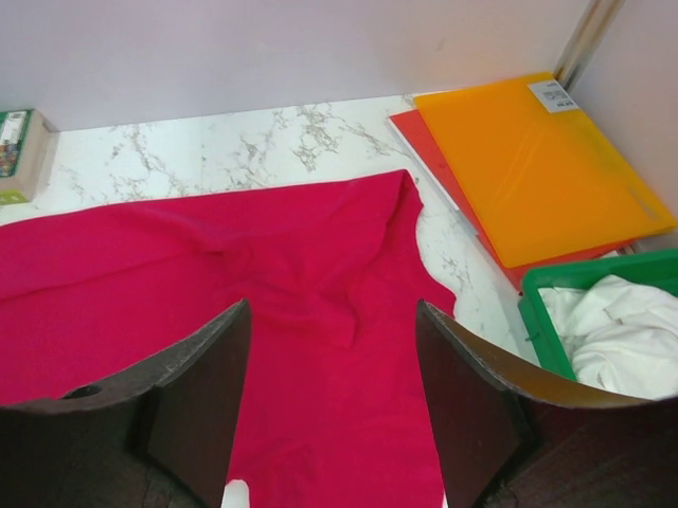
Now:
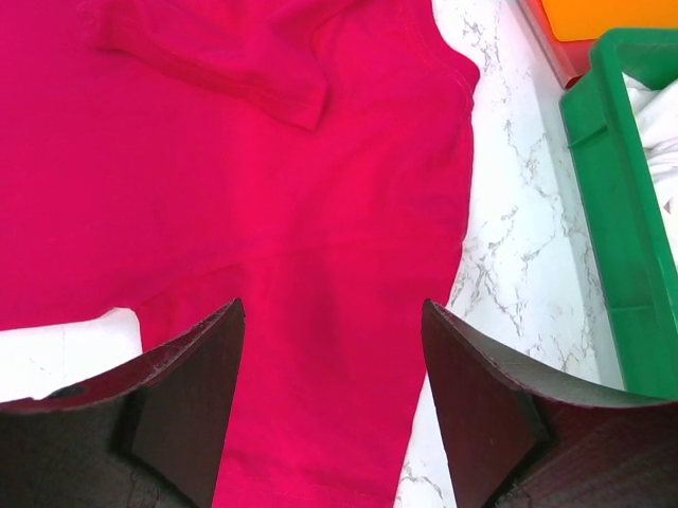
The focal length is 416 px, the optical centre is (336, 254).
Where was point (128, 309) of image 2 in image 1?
[242, 480]
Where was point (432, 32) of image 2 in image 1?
[420, 272]
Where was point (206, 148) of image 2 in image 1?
[284, 368]
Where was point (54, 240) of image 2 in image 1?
hidden
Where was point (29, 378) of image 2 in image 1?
out of view
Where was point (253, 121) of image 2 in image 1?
[312, 346]
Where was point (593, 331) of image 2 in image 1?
hidden
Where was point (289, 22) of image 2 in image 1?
[330, 285]
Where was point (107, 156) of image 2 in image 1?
hidden
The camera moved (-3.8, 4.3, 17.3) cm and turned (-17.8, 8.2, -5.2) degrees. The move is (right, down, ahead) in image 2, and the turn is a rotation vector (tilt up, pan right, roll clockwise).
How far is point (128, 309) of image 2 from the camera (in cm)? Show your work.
Same point in image 1: (242, 480)
Lens distortion: small
Without the rotation = (242, 480) rotated by (17.8, -8.2, 5.2) degrees = (177, 328)
Disparity in x = 177 - 128 = 49 px
Pixels from centre = 177 - 336 = -159 px
Depth = (focal length * move right - pixels from centre * move ahead) / disparity = (416 * (-3.8) - (-159) * 17.3) / 49 = (-1580.8 - (-2750.7)) / 49 = 1169.9 / 49 = 23.9 cm
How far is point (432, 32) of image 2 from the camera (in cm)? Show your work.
Same point in image 1: (420, 272)
Lens distortion: small
Without the rotation = (420, 272) rotated by (17.8, -8.2, 5.2) degrees = (365, 146)
Disparity in y = 146 - 32 = 114 px
Pixels from centre = 146 - 254 = -108 px
Depth = (focal length * move down - pixels from centre * move ahead) / disparity = (416 * 4.3 - (-108) * 17.3) / 114 = (1788.8 - (-1868.4)) / 114 = 3657.2 / 114 = 32.1 cm
